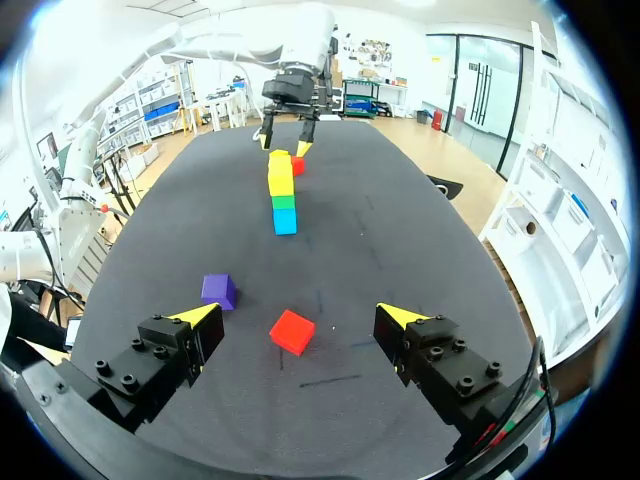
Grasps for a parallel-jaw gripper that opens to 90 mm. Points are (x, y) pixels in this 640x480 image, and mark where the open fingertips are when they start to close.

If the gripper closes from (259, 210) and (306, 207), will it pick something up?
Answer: No

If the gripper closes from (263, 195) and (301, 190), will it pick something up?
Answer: Yes

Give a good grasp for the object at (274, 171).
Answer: [[263, 187], [300, 184]]

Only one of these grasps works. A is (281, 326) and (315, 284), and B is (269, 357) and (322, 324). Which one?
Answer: B

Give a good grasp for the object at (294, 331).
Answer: [[271, 324], [317, 350]]

